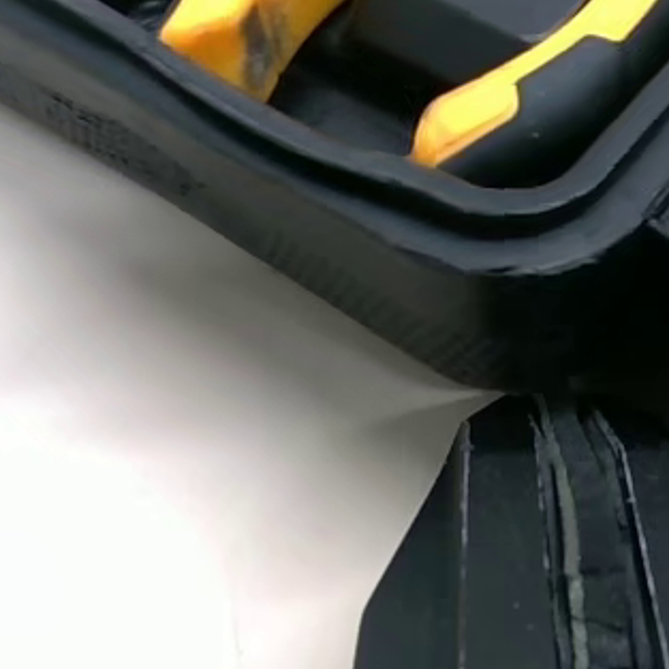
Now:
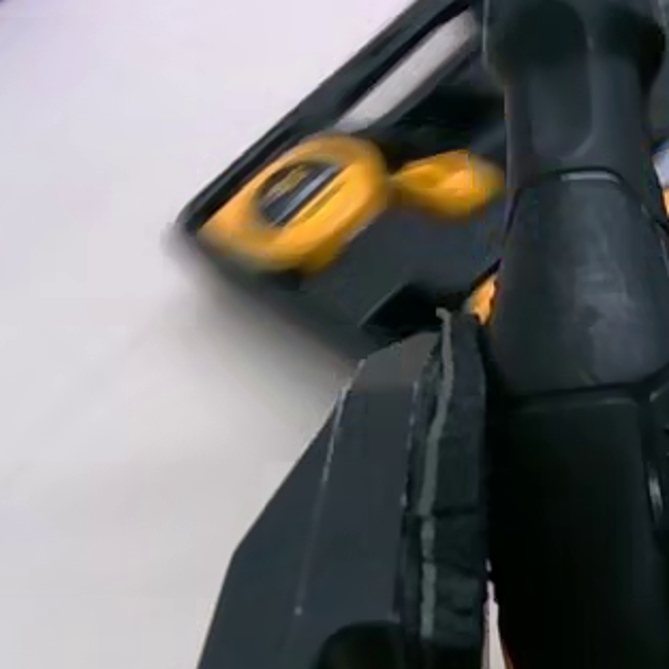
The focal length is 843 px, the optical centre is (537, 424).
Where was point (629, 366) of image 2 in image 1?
moved
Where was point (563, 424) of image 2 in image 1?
moved
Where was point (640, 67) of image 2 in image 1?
moved
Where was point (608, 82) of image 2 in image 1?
moved
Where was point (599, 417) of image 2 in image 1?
moved
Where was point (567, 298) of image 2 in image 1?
moved
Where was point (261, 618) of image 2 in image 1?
on the gripper
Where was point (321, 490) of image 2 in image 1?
on the gripper
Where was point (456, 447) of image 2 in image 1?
on the gripper
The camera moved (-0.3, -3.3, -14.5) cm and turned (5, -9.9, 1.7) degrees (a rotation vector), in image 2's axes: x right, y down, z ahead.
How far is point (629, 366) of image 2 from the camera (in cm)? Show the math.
Match in image 1: it moved, so can't triangulate
Depth ~ 7.9 cm
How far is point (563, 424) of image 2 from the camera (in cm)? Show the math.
Match in image 1: it moved, so can't triangulate
Depth ~ 7.8 cm
